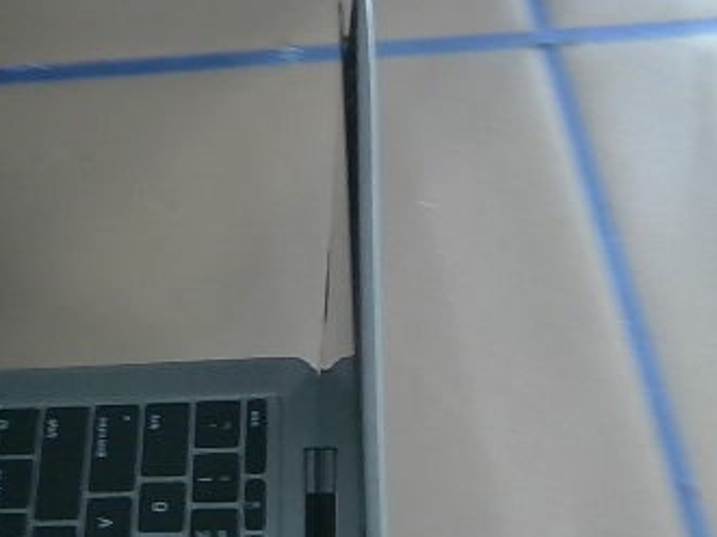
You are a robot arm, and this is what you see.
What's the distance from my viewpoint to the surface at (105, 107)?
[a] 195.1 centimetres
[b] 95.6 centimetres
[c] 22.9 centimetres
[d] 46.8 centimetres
[d]
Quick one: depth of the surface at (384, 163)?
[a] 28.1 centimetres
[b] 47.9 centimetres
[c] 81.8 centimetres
[b]
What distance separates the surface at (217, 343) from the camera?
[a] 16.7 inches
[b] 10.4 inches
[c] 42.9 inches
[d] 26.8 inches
[a]
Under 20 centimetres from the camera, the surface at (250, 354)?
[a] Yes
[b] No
[b]
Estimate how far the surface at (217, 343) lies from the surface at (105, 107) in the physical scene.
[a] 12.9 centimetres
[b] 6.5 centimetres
[a]
